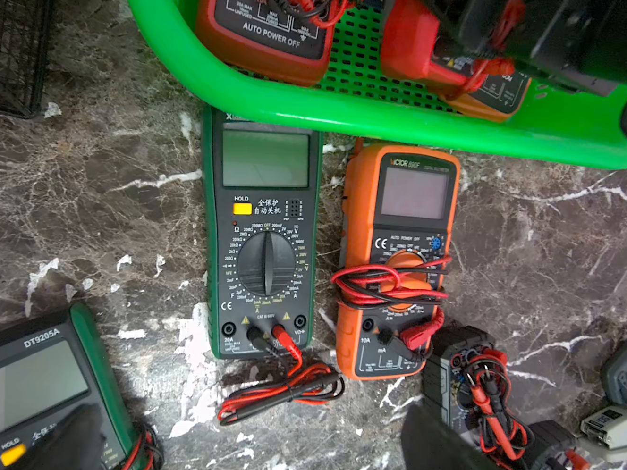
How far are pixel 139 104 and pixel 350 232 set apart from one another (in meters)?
0.175

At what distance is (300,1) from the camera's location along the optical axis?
0.628 feet

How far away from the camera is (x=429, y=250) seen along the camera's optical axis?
0.873 feet

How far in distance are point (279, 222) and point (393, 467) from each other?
27.3 centimetres

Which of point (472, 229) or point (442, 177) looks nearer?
point (442, 177)

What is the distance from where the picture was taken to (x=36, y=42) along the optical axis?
0.551 ft

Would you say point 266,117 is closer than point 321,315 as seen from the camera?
Yes

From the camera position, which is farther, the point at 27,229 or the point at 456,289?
the point at 456,289

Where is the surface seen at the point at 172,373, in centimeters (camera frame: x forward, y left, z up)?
(22.6, 10.9, -10.0)

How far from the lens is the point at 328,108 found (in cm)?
15.6

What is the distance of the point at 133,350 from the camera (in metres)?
0.212

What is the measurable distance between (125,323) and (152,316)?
1.9 centimetres

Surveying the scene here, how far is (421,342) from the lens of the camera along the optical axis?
26.3cm

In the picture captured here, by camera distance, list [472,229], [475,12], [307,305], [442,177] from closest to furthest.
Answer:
[475,12]
[307,305]
[442,177]
[472,229]

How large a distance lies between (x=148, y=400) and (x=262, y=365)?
0.092 meters

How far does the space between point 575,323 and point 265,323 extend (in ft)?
1.286

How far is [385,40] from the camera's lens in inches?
8.56

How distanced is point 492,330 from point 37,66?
44.9 cm

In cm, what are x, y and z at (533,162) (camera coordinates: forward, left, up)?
(37.2, -21.4, 6.8)

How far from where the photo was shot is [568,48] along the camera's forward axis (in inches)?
6.10

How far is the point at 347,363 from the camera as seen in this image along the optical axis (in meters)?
0.254

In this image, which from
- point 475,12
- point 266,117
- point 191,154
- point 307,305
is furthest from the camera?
point 307,305

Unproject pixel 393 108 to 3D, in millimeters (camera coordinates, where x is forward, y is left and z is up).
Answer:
(175, -38, 60)
